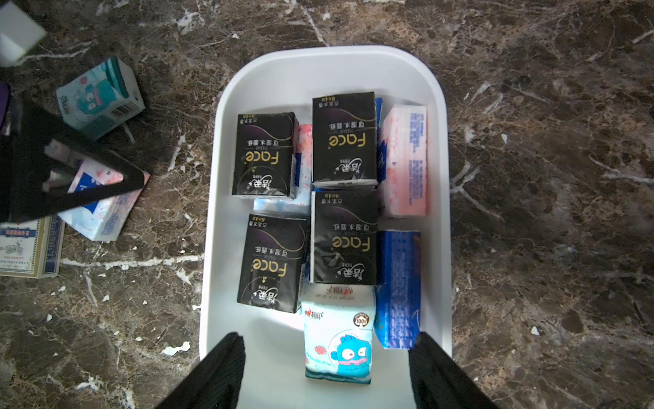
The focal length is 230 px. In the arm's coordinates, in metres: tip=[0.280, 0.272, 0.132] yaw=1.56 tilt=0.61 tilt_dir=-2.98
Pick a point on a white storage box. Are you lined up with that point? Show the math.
White storage box: at (278, 82)
Where the gripper would land if lowered straight down: (336, 302)
Error right in the picture: about -0.047 m
Error up in the picture: about 0.159 m
Picture right, in the arm's axes = (cos(yaw), sin(yaw)) = (cos(1.56), sin(1.56)) = (0.011, 1.000)
Picture up, in the arm's axes = (-sin(yaw), cos(yaw)) = (-1.000, 0.011)
Move = error right * picture right + error up * picture up = -0.047 * (0.011, 1.000) + 0.159 * (-1.000, 0.011) = (-0.160, -0.045) m
Target = tip + move = (0.280, 0.272) + (-0.160, -0.045) = (0.120, 0.227) m
Distance to move = sqrt((-0.160)^2 + (-0.045)^2) = 0.166 m
Lined up (within 0.02 m)? 0.166 >= 0.02, so no
